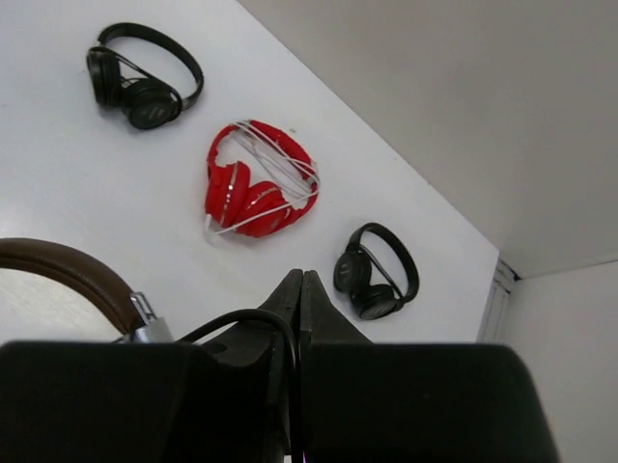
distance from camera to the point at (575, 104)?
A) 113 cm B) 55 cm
B)
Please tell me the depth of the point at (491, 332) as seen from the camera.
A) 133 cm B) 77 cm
B)
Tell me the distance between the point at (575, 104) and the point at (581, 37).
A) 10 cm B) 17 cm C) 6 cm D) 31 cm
A)
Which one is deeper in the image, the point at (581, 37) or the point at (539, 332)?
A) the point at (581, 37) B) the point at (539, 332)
B)
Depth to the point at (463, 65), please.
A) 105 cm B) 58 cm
B)
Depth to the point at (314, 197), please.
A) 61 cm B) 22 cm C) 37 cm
A)
